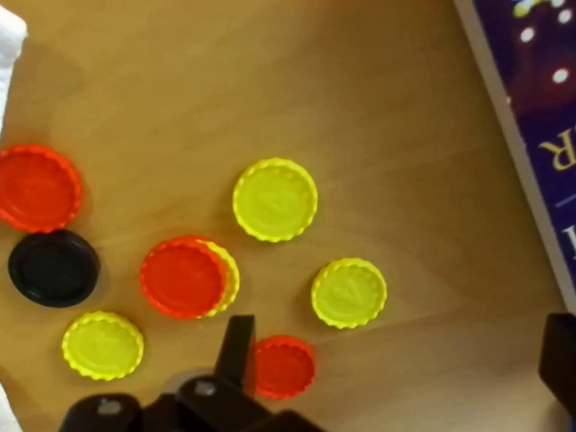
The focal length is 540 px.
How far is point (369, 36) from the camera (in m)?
0.180
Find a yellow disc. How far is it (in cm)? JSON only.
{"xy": [274, 199], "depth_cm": 20.0}
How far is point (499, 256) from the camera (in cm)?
22.8
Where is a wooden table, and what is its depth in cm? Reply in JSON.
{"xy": [415, 130], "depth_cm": 19.7}
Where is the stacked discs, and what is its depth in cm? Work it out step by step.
Position in the image: (181, 277)
Endpoints: (139, 277), (239, 277)
Span in pixels = 239 - 139 = 100 px
True span ~ 3.7 cm
Distance = focal length * true span / span in pixels = 540 * 3.7 / 100 = 20.0 cm
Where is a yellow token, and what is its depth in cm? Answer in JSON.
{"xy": [230, 281], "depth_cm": 20.8}
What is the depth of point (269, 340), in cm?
23.3
